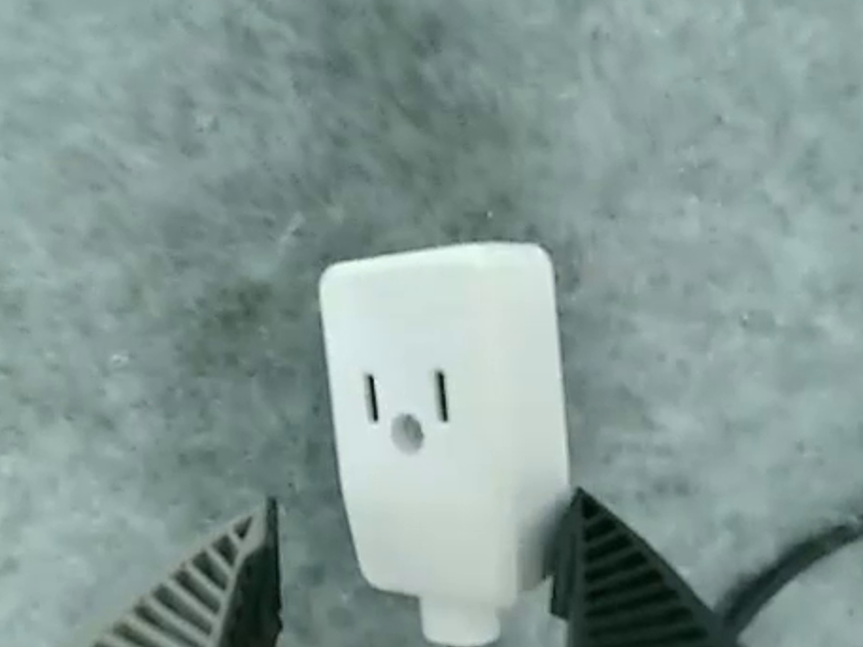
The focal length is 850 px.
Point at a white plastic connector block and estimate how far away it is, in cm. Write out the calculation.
Pixel: (442, 332)
Opposite edges: (433, 250), (472, 646)
Span in pixels = sqrt((472 - 433)**2 + (646 - 250)**2) = 398 px
Real span ~ 5.7 cm
Distance = focal length * real span / span in pixels = 850 * 5.7 / 398 = 12.2 cm
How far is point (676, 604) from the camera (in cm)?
9.8
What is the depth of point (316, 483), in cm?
13.4
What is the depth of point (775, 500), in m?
0.145
